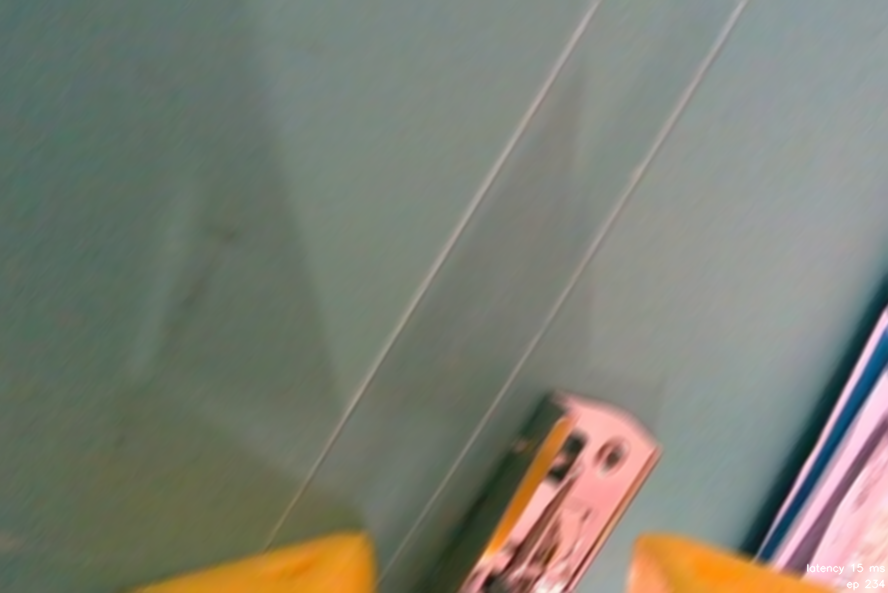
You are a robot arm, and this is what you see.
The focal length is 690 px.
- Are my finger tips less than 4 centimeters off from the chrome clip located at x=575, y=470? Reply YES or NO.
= YES.
